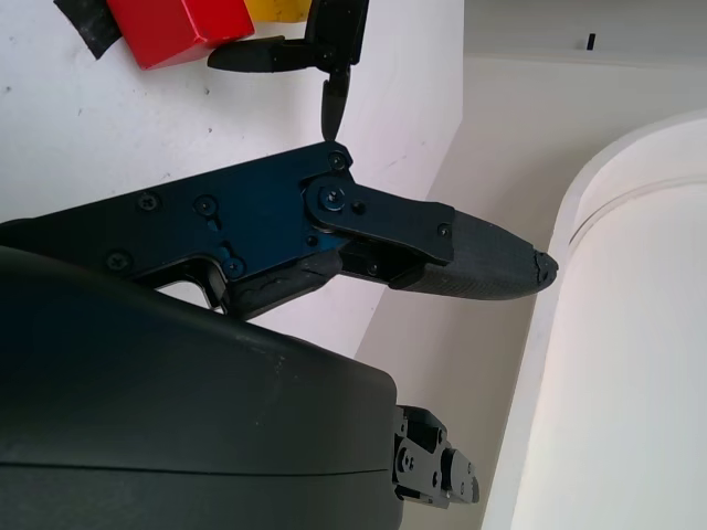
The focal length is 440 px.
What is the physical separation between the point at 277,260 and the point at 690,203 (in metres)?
0.855

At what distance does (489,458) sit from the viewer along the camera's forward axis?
0.616 meters

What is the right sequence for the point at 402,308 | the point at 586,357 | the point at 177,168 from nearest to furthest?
the point at 177,168
the point at 586,357
the point at 402,308

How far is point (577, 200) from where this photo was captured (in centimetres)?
62.8

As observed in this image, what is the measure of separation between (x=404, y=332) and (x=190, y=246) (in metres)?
0.670

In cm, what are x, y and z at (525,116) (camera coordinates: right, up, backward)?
(33.8, 31.2, -90.0)

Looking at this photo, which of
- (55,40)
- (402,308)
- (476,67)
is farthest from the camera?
(476,67)

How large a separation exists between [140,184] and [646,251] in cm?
73.4

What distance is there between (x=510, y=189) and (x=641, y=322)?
1.064 feet

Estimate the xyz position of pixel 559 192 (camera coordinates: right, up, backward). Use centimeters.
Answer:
(36.4, 13.6, -80.0)

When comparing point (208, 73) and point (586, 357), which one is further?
point (586, 357)

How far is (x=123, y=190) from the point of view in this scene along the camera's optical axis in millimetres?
255

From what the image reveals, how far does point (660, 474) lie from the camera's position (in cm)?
55.9

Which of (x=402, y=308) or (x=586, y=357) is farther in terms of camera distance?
(x=402, y=308)

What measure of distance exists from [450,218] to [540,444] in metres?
0.606

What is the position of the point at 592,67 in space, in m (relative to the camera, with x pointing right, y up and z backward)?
(0.489, 0.422, -0.915)

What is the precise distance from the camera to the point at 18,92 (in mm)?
194

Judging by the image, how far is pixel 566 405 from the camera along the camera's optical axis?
615mm

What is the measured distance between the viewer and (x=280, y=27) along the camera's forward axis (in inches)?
13.26

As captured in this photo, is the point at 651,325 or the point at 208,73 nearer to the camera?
the point at 208,73

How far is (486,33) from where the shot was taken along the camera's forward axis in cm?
102.9

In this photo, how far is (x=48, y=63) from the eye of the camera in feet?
0.661

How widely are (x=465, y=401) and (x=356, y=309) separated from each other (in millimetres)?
217
